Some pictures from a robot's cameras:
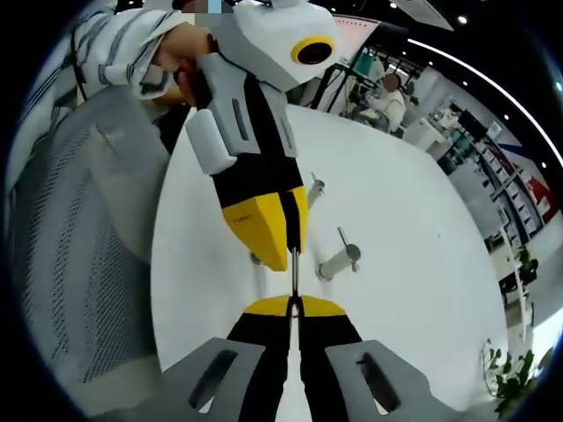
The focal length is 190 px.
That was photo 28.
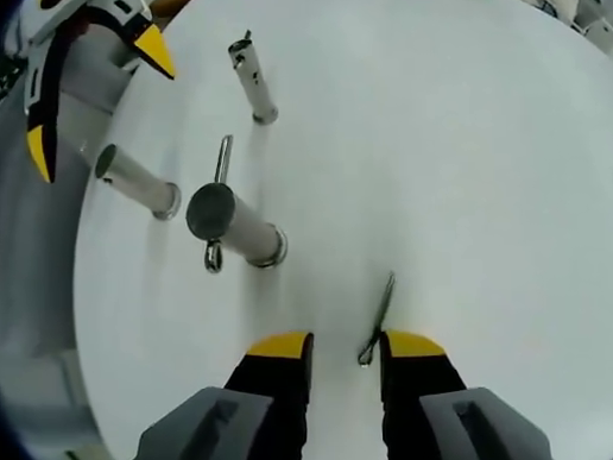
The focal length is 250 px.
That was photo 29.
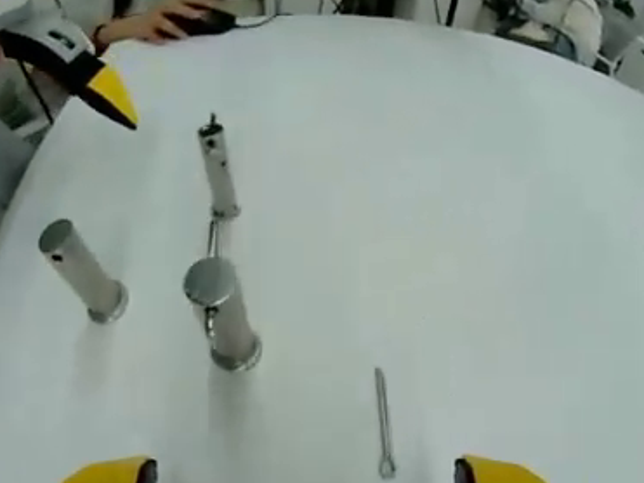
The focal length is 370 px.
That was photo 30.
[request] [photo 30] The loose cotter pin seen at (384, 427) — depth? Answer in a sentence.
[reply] Looking through the camera, the loose cotter pin seen at (384, 427) is about 15.3 centimetres away.
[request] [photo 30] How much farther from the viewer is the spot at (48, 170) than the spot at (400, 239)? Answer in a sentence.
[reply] Taking the spot at (400, 239) as the reference, the spot at (48, 170) is farther away by 3.5 centimetres.
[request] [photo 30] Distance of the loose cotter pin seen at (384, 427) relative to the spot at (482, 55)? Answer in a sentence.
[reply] The real-world distance between the spot at (482, 55) and the loose cotter pin seen at (384, 427) is approximately 49.3 centimetres.
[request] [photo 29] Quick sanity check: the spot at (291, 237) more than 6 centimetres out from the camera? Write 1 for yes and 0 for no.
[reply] 1
